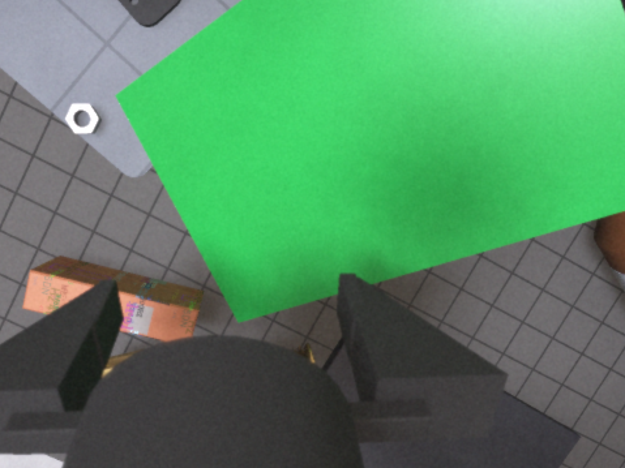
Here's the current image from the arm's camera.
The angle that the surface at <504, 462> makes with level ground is 0 degrees.
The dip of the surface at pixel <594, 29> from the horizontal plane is 31 degrees.
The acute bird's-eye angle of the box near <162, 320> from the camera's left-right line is 16 degrees.
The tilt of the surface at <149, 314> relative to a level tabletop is 0 degrees.
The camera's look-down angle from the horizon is 78 degrees.
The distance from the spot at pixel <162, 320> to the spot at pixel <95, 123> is 9.7 centimeters.
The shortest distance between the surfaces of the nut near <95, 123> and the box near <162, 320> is 6.1 centimeters.
